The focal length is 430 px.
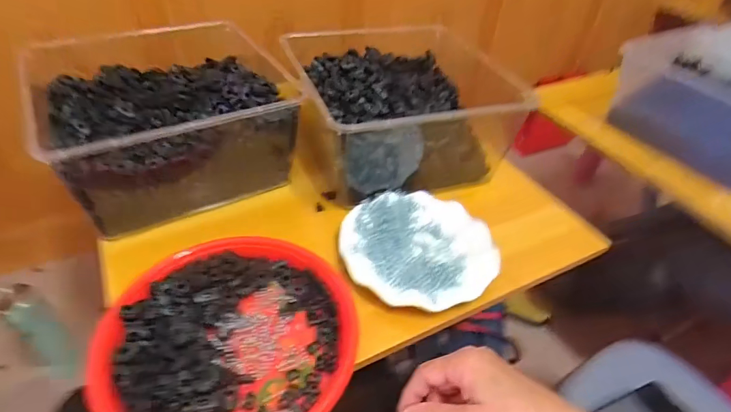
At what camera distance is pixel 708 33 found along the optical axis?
2.967ft

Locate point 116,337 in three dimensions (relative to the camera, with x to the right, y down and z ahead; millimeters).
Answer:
(-235, 124, 403)

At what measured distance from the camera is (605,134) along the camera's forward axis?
2.832 ft

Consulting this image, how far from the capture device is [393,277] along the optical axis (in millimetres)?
493

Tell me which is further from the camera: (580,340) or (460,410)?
(580,340)

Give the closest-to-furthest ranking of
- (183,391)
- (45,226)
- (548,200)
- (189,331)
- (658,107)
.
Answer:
(183,391) < (189,331) < (548,200) < (658,107) < (45,226)

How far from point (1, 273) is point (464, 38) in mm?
1383

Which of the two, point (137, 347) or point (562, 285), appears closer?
point (137, 347)

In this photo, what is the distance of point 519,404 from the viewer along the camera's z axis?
0.312m

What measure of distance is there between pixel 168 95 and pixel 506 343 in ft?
2.682

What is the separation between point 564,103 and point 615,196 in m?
0.632

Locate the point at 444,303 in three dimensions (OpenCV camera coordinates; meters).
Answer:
(0.086, 0.105, 0.461)

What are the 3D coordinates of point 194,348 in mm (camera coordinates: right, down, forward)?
(-163, 135, 407)

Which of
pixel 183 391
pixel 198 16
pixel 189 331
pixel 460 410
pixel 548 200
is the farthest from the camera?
pixel 198 16

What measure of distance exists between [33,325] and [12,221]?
1.309 ft

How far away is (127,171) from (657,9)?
1.579m

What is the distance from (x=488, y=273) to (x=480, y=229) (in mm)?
75

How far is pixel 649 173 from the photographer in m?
0.818

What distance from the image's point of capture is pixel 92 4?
0.823m

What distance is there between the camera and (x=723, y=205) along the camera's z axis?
716 mm

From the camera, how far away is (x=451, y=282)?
0.486m

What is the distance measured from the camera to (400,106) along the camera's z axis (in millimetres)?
615

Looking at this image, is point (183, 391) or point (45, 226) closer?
point (183, 391)
